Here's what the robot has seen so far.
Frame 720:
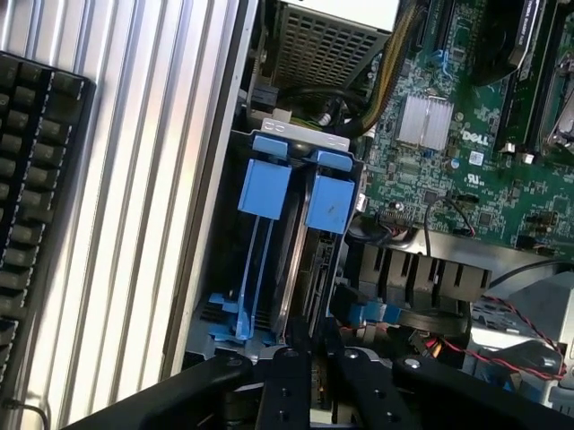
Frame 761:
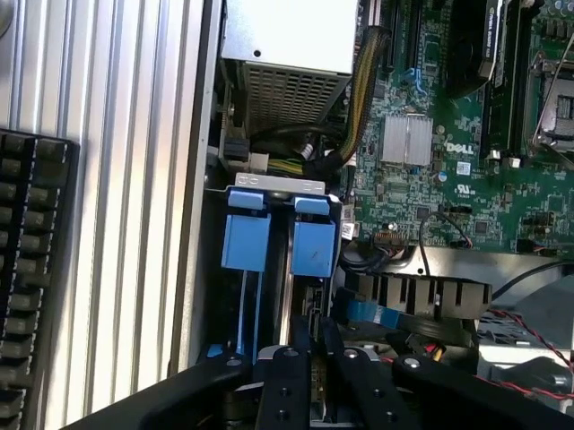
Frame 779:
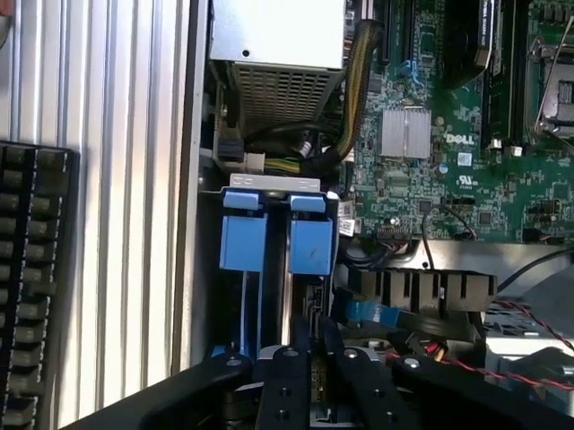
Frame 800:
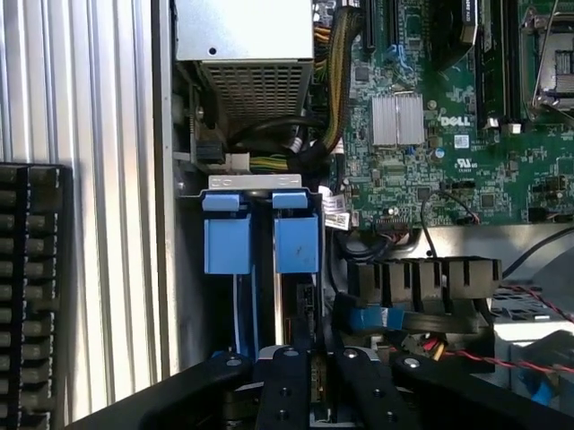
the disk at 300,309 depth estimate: 17.6 cm
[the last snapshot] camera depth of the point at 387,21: 31.0 cm
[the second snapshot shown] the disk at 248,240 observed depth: 17.3 cm
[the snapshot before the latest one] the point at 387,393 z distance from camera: 8.5 cm
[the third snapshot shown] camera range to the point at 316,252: 17.5 cm
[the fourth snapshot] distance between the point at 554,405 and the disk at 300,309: 15.2 cm
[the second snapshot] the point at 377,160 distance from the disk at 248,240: 18.8 cm
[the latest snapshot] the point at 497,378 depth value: 23.1 cm
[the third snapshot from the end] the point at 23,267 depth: 28.2 cm
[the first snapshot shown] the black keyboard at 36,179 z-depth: 27.8 cm
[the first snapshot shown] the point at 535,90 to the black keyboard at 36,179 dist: 41.8 cm
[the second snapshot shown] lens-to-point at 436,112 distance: 32.4 cm
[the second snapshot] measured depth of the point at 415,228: 32.3 cm
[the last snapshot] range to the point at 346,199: 31.1 cm
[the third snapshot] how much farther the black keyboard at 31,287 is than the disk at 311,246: 11.5 cm
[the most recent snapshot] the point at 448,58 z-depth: 26.6 cm
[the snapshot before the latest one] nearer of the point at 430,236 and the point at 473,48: The point at 473,48
